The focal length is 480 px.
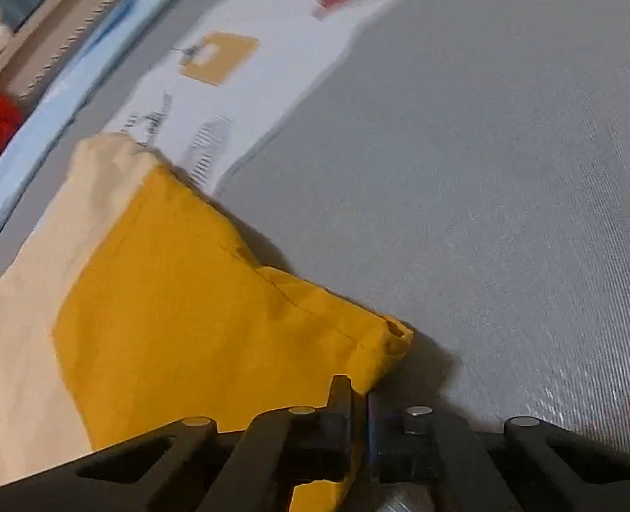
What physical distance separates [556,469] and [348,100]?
0.250 meters

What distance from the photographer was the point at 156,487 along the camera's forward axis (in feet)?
0.214

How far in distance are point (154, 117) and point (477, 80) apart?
32.7 cm

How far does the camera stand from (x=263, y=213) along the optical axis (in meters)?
0.268

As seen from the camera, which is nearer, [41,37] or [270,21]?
[270,21]

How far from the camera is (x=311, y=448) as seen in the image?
92mm

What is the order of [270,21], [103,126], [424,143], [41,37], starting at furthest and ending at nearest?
[41,37], [103,126], [270,21], [424,143]

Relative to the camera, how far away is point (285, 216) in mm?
255

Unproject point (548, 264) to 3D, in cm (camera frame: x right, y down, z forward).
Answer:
(8.5, 0.2, 16.3)

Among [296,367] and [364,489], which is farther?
[296,367]

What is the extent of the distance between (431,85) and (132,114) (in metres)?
0.369

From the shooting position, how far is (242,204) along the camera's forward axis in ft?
0.927

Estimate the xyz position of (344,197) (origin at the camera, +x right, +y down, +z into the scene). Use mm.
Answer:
(14, -29, 239)

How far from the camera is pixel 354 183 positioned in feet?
0.786

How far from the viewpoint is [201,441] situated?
8.4 centimetres

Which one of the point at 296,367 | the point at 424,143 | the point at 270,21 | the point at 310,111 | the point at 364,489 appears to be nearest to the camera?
the point at 364,489

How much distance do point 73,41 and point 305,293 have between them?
1.244 metres

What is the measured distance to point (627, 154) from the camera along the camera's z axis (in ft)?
0.540

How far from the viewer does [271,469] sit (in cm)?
7.4

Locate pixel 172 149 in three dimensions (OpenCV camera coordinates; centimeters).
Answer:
(-11.9, -8.8, 38.2)

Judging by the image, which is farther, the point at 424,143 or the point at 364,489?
the point at 424,143

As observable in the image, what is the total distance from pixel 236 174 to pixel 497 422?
0.221m

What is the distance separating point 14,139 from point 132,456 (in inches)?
33.74
